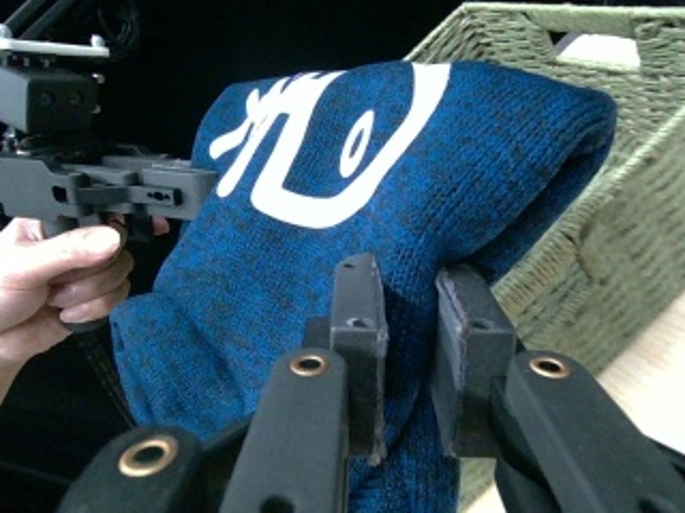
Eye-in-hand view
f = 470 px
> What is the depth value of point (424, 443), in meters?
Roughly 0.095 meters.
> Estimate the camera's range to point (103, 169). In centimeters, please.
I'd estimate 23.2 centimeters.
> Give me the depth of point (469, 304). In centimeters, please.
8.1 centimeters or so.
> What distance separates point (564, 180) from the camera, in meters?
It's roughly 0.097 meters from the lens.
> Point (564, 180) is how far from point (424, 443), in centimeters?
Close to 6.2 centimeters.
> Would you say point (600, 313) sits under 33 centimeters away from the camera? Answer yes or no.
yes
